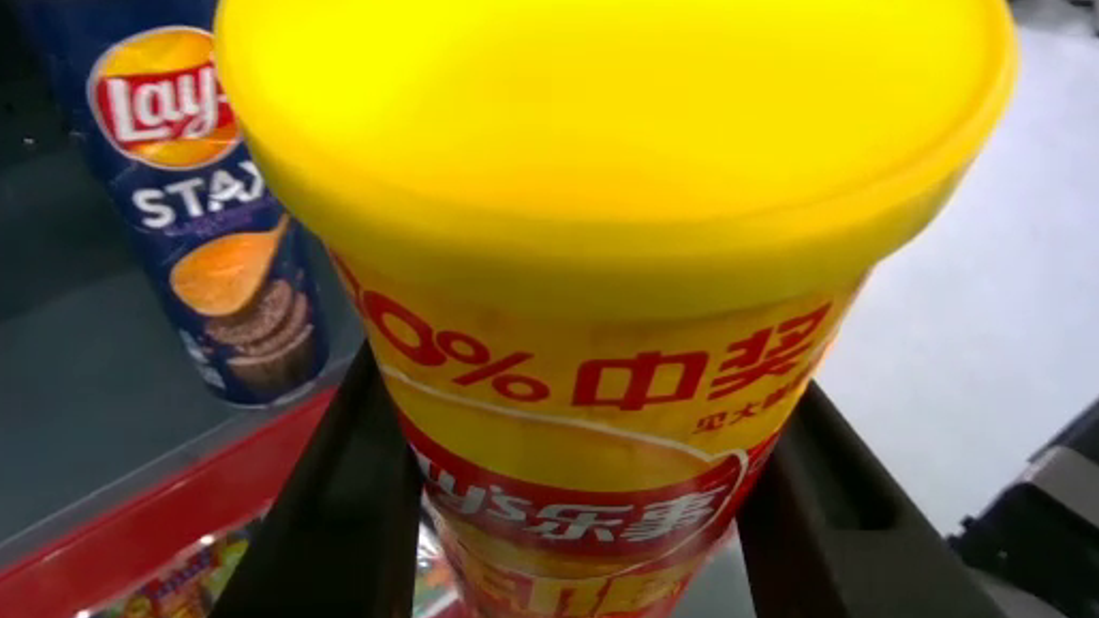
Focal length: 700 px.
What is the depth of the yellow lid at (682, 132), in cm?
4.9
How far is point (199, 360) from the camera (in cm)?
31.9
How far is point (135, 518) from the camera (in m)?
0.307
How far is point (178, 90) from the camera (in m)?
0.220
